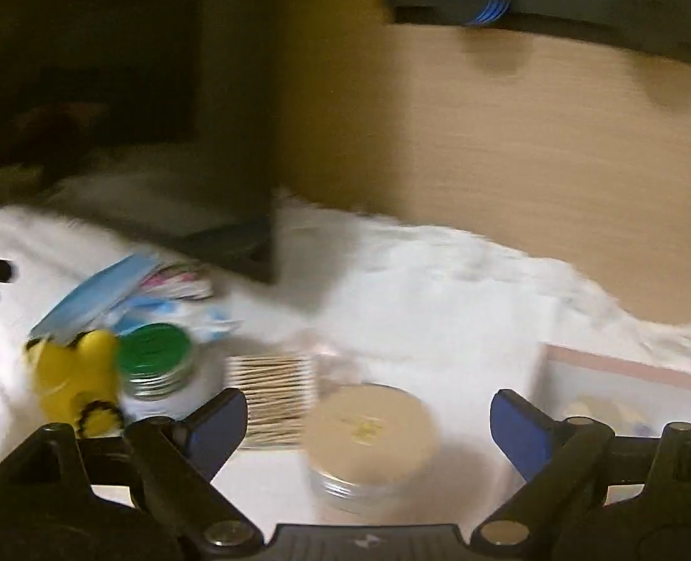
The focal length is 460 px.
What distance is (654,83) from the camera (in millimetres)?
286

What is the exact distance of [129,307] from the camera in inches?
14.50

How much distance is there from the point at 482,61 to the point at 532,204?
135 mm

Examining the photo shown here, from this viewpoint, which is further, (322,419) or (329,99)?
(329,99)

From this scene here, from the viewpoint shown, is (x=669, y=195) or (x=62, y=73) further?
(x=62, y=73)

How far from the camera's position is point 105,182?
0.473 metres

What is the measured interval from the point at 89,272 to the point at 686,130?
0.635 m

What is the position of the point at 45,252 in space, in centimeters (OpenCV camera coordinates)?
(-40.7, -4.0, 53.4)

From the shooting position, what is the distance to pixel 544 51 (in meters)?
0.322

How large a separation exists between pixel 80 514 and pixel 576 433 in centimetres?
9.2

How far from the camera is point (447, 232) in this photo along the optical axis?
0.415m

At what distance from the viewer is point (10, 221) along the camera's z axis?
0.618 metres

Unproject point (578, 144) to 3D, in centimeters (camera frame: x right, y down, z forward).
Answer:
(19.6, -11.7, 34.5)

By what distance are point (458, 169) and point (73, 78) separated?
443 mm

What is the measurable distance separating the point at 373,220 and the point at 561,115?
200 millimetres

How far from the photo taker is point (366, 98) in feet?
1.387

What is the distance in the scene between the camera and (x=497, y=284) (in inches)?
15.66

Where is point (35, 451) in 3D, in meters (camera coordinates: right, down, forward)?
(-0.060, 0.032, 0.070)

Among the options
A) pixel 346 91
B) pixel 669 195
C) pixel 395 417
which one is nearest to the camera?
pixel 395 417

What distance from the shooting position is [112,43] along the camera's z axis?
14.95 inches

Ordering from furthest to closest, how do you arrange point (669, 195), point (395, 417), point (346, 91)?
point (346, 91), point (669, 195), point (395, 417)

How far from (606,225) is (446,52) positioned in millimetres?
207

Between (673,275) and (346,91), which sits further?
(346,91)
